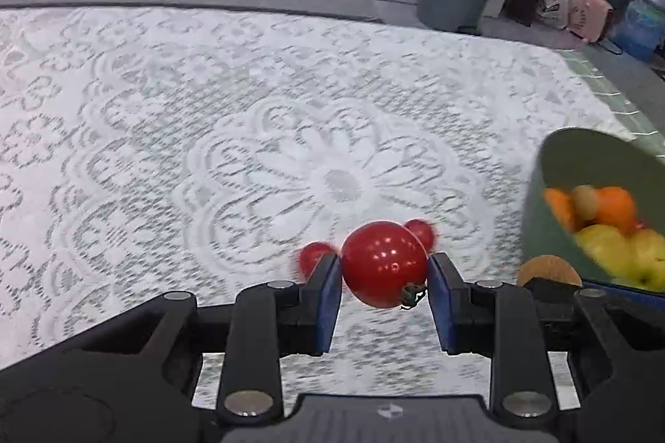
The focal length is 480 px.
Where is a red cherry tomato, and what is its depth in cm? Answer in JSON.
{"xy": [381, 257], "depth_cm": 14.7}
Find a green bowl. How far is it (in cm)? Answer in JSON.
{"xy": [572, 156], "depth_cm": 40.1}
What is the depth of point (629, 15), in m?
2.306
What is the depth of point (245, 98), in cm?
44.0
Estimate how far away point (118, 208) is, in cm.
30.0
